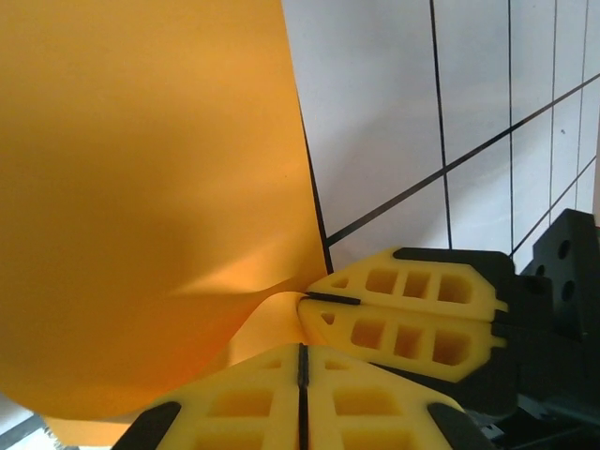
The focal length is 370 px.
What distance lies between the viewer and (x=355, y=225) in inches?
6.26

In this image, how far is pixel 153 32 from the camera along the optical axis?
0.308ft

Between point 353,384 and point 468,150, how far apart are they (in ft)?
0.635

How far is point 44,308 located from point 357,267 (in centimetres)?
9.5

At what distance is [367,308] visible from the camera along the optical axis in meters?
0.123

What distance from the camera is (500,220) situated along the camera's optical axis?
0.272 m

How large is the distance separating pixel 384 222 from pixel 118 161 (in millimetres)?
119

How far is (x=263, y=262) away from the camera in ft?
0.418

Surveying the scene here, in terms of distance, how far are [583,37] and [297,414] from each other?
46.3cm

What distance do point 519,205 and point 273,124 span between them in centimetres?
25.7

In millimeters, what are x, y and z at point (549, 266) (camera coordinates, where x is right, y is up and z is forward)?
(87, -14, 127)

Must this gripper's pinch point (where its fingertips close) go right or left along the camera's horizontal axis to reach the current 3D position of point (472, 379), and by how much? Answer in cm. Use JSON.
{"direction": "right", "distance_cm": 4.5}

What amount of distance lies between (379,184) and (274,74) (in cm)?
7.1

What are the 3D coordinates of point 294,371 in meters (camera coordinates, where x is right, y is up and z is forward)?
(-0.001, -0.030, 0.076)

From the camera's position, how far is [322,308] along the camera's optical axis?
130 mm

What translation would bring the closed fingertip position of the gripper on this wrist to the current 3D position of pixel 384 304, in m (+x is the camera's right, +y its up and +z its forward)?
(0.027, 0.009, 0.028)

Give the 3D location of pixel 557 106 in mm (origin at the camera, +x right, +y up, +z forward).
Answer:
(234, 109, 332)

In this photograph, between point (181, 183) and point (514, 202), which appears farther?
point (514, 202)

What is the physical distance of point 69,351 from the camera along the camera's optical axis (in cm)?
9.0

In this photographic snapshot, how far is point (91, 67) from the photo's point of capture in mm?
86

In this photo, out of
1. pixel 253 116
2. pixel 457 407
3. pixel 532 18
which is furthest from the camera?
pixel 532 18

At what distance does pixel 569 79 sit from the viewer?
34.8cm

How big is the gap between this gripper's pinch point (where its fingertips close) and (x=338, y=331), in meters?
0.029

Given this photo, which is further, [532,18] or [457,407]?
[532,18]

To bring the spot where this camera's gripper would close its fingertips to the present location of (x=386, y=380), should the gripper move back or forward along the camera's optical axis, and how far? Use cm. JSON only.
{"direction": "back", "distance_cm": 2.2}

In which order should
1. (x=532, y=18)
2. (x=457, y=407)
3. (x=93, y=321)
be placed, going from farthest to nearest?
(x=532, y=18) > (x=93, y=321) > (x=457, y=407)

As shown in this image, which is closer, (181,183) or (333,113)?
(181,183)
